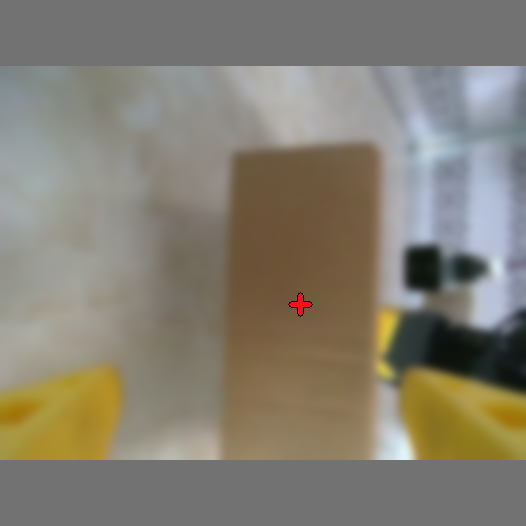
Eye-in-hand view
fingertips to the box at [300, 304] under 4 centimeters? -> yes
